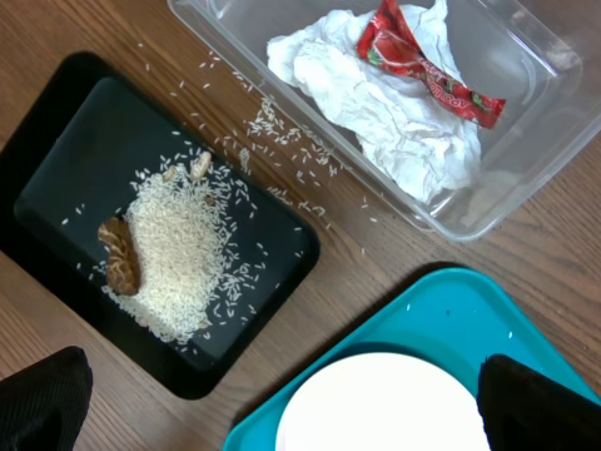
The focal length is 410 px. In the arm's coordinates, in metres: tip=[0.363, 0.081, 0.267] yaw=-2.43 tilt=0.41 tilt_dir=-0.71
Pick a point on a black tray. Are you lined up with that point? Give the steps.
Black tray: pixel (94, 135)
Going straight down, the gripper lands at: (306, 251)
Error right in the image ≈ -0.195 m
Error up in the image ≈ 0.103 m
Image right, in the arm's axes = (cos(yaw), sin(yaw)) = (cos(-2.43), sin(-2.43)) = (-0.757, -0.653)
Image up, in the arm's axes = (-sin(yaw), cos(yaw)) = (0.653, -0.757)
Move = error right · image right + error up · image up = -0.195 · (-0.757, -0.653) + 0.103 · (0.653, -0.757) = (0.215, 0.049) m
Target = tip + move = (0.363, 0.081) + (0.215, 0.049) = (0.578, 0.130) m
Length of the move = √(0.215² + 0.049²) = 0.221 m
Lined up (within 0.02 m)? 0.221 ≥ 0.02, so no
